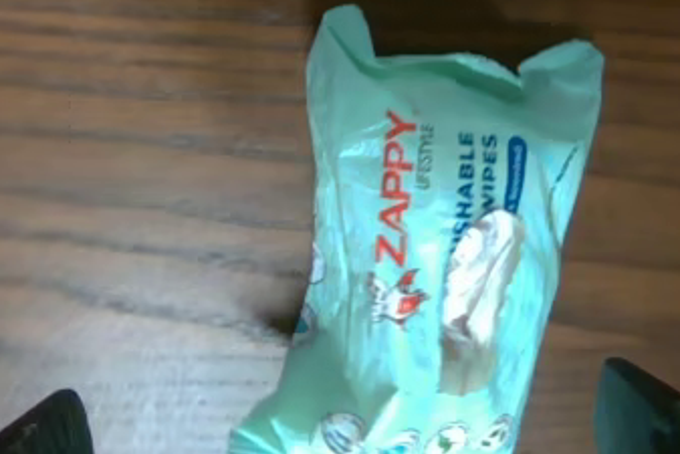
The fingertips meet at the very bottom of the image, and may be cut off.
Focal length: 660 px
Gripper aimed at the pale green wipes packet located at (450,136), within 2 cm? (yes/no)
No
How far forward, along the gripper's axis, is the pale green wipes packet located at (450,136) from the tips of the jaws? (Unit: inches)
2.3 in
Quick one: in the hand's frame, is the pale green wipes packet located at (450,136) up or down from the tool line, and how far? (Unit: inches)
Up: 1.0 in
